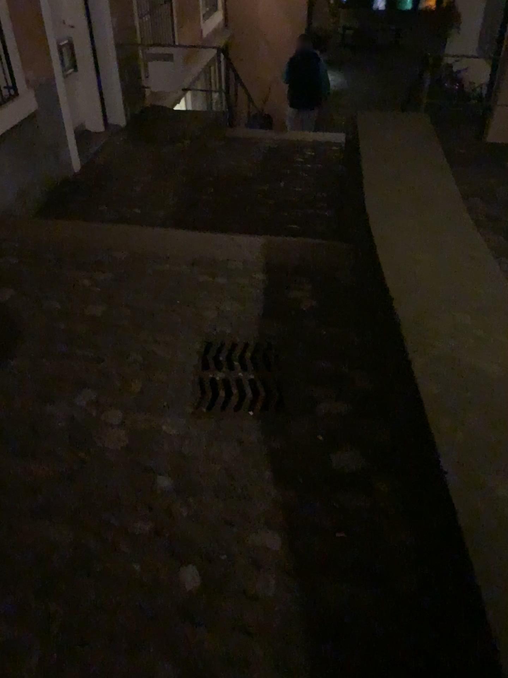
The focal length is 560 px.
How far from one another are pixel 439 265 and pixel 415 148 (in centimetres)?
129

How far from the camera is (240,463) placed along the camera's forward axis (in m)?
1.98

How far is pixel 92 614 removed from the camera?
155cm

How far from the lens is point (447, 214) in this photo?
8.83 ft

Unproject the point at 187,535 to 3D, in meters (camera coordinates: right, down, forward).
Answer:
(-0.20, 0.63, 1.74)

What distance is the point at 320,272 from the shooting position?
300 cm

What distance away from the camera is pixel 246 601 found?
5.10ft

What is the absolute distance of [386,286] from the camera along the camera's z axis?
2.32m

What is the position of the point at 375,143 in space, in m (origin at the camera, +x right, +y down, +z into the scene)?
(0.77, -1.18, 3.52)

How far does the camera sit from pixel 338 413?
85.6 inches

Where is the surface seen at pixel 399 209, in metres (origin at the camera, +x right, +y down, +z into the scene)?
(0.72, -0.60, 2.75)

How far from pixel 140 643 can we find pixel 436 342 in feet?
4.32

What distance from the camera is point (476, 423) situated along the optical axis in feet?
5.39

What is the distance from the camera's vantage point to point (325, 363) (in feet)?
7.96
